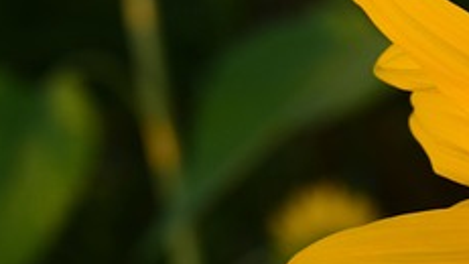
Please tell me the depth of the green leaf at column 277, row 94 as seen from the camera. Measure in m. 0.819 meters.
